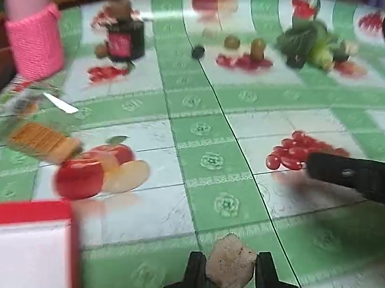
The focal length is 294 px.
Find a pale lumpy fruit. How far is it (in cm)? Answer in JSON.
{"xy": [230, 266], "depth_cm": 12.8}
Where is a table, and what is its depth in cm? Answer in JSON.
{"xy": [214, 130], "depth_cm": 29.2}
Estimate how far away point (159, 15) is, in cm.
47.2
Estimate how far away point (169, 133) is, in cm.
28.2
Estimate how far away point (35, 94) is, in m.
0.315
